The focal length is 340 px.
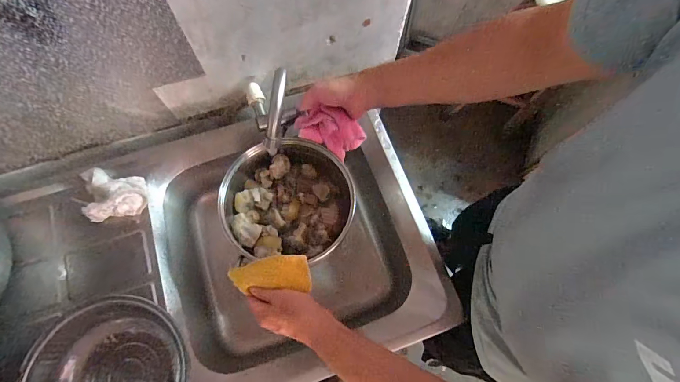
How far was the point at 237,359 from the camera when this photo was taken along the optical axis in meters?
0.69

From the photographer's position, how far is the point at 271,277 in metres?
0.48

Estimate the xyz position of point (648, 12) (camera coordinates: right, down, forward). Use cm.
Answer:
(23.2, -13.4, 25.7)

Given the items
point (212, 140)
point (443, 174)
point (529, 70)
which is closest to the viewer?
point (529, 70)

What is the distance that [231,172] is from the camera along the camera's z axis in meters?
0.56

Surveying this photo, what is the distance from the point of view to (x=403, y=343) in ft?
1.89

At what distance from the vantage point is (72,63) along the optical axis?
1.528 ft

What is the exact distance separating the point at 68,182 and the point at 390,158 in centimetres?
64.4

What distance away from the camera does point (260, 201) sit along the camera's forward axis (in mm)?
631

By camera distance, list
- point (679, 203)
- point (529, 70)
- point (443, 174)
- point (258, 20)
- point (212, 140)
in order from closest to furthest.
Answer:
point (679, 203) < point (529, 70) < point (258, 20) < point (212, 140) < point (443, 174)

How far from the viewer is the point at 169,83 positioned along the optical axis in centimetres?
56.2

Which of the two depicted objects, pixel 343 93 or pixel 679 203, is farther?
pixel 343 93

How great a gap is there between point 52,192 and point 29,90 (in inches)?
9.68

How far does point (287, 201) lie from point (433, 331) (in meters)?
0.35

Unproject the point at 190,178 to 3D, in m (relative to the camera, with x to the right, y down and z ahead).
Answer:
(-0.329, -0.028, 0.728)

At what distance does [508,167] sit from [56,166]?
5.246 ft

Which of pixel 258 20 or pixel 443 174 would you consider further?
pixel 443 174

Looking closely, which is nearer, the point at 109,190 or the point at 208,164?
the point at 109,190

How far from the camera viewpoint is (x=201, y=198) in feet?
2.56

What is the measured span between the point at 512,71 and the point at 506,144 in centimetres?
125.3

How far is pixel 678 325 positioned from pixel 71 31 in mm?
647

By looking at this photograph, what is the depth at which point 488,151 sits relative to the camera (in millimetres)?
1574

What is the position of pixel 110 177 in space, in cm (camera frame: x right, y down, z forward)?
(-44.2, -2.6, 63.4)
